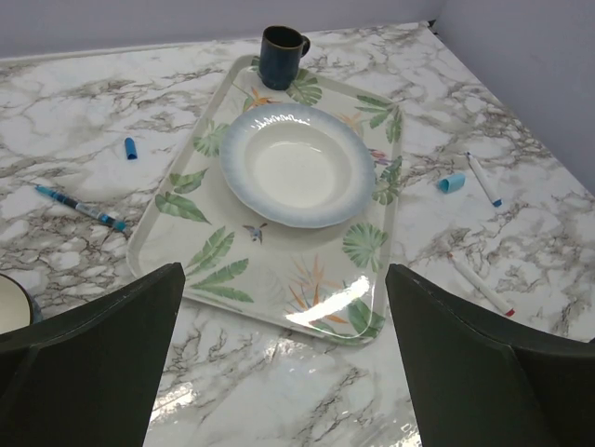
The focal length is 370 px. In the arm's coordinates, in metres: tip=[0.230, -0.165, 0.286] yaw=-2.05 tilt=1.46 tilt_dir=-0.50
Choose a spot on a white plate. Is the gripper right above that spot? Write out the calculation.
White plate: pixel (294, 163)
Spot straight below the gripper: (239, 390)
Gap right in the image ≈ 0.048 m
Gap up in the image ≈ 0.294 m
Image right, in the arm's axes = (cos(yaw), sin(yaw)) = (cos(-2.05), sin(-2.05)) = (-0.461, -0.887)
Image up, in the arm's axes = (-sin(yaw), cos(yaw)) = (0.887, -0.461)
Move = gap right × image right + gap up × image up = 0.048 × (-0.461, -0.887) + 0.294 × (0.887, -0.461) = (0.239, -0.178) m
Target = tip + move = (0.230, -0.165) + (0.239, -0.178) = (0.469, -0.343) m
Length of the move = √(0.239² + (-0.178)²) = 0.298 m
Lined up (within 0.02 m)? 0.298 ≥ 0.02, so no
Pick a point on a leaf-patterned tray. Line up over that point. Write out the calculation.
Leaf-patterned tray: pixel (309, 281)
Spot straight below the gripper: (239, 390)
Gap right in the image ≈ 0.072 m
Gap up in the image ≈ 0.124 m
Image right, in the arm's axes = (cos(yaw), sin(yaw)) = (cos(-2.05), sin(-2.05)) = (-0.461, -0.887)
Image up, in the arm's axes = (-sin(yaw), cos(yaw)) = (0.887, -0.461)
Move = gap right × image right + gap up × image up = 0.072 × (-0.461, -0.887) + 0.124 × (0.887, -0.461) = (0.077, -0.121) m
Target = tip + move = (0.230, -0.165) + (0.077, -0.121) = (0.307, -0.286) m
Length of the move = √(0.077² + (-0.121)²) = 0.143 m
Already lined up (within 0.02 m)? 0.143 ≥ 0.02, so no
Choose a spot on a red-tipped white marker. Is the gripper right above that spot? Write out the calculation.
Red-tipped white marker: pixel (496, 300)
Spot straight below the gripper: (239, 390)
Gap right in the image ≈ 0.326 m
Gap up in the image ≈ 0.120 m
Image right, in the arm's axes = (cos(yaw), sin(yaw)) = (cos(-2.05), sin(-2.05)) = (-0.461, -0.887)
Image up, in the arm's axes = (-sin(yaw), cos(yaw)) = (0.887, -0.461)
Move = gap right × image right + gap up × image up = 0.326 × (-0.461, -0.887) + 0.120 × (0.887, -0.461) = (-0.044, -0.344) m
Target = tip + move = (0.230, -0.165) + (-0.044, -0.344) = (0.186, -0.509) m
Length of the move = √((-0.044)² + (-0.344)²) = 0.347 m
Lined up (within 0.02 m)? 0.347 ≥ 0.02, so no
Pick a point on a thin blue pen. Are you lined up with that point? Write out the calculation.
Thin blue pen: pixel (84, 209)
Spot straight below the gripper: (239, 390)
Gap right in the image ≈ -0.203 m
Gap up in the image ≈ 0.191 m
Image right, in the arm's axes = (cos(yaw), sin(yaw)) = (cos(-2.05), sin(-2.05)) = (-0.461, -0.887)
Image up, in the arm's axes = (-sin(yaw), cos(yaw)) = (0.887, -0.461)
Move = gap right × image right + gap up × image up = -0.203 × (-0.461, -0.887) + 0.191 × (0.887, -0.461) = (0.263, 0.092) m
Target = tip + move = (0.230, -0.165) + (0.263, 0.092) = (0.493, -0.073) m
Length of the move = √(0.263² + 0.092²) = 0.279 m
Lined up (within 0.02 m)? 0.279 ≥ 0.02, so no
